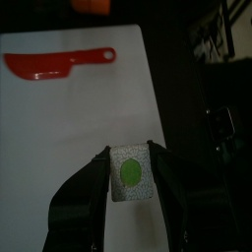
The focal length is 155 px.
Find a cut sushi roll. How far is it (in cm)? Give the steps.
Position in the image: (131, 174)
Edges: (112, 174), (151, 171)
Size in pixels = √((151 - 112)² + (174 - 171)²) = 39 px
Real size ≈ 3.1 cm
Depth = focal length × real size / size in pixels = 155 × 3.1 / 39 = 12.3 cm
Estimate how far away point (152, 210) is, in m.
0.255
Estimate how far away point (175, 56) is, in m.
0.320
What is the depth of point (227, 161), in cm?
29.1
